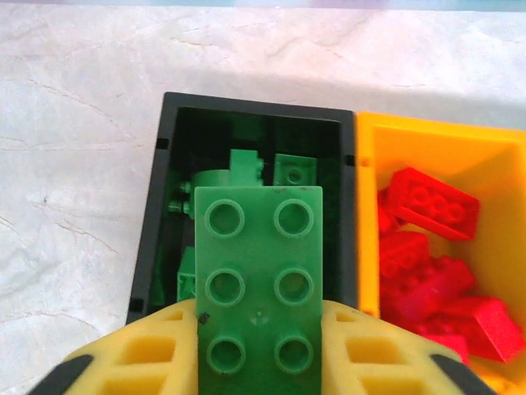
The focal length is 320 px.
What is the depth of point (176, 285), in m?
0.225
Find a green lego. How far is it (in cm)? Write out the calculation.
Pixel: (258, 234)
Edge pixels: (196, 290), (321, 290)
Apparent size = 321 - 196 = 125 px
Real size ~ 3.0 cm
Distance = focal length * real size / apparent size = 320 * 3.0 / 125 = 7.7 cm
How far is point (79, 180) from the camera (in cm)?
25.4
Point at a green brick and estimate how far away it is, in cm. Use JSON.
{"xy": [186, 269], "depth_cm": 21.5}
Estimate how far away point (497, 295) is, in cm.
20.7
